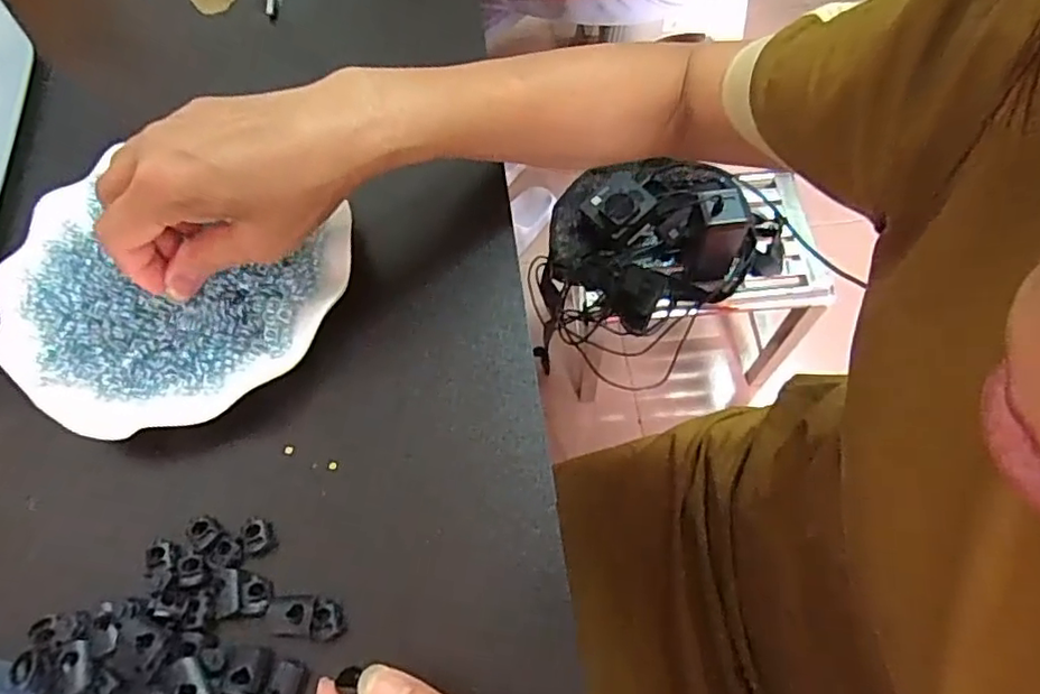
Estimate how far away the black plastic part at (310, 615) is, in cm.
28.6
